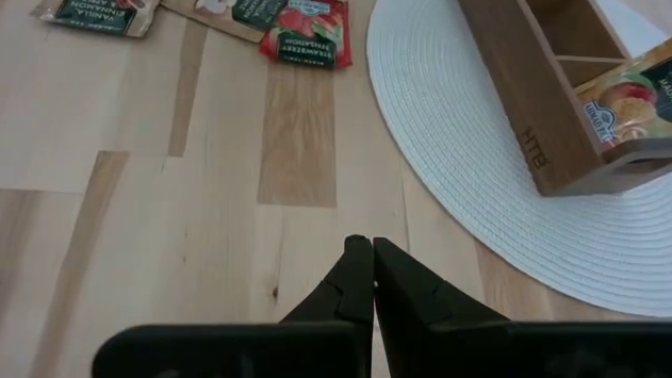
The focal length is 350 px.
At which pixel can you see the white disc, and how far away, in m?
[465, 157], 0.242 m

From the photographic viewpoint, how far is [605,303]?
215 mm

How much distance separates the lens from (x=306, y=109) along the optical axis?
23.2 centimetres

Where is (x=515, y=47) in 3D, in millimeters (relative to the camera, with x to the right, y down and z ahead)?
(133, -105, 253)

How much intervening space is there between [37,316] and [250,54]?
0.19m

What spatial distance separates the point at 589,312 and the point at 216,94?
273mm

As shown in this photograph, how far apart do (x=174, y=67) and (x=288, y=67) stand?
0.07 meters

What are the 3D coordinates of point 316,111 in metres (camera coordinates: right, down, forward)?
(-0.013, -0.052, 0.233)

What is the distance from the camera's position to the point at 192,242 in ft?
0.59

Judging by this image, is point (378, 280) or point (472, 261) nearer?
point (378, 280)

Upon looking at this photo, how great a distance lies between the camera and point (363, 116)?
239 mm

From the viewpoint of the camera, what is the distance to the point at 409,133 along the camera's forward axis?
0.24m

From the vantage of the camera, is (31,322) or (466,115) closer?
(31,322)

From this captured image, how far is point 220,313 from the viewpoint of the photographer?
16.9 cm

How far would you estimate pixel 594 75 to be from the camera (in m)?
0.25

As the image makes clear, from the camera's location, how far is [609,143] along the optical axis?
23.5 centimetres

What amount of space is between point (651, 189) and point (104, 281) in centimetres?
37.7

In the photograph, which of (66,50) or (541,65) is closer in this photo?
(66,50)
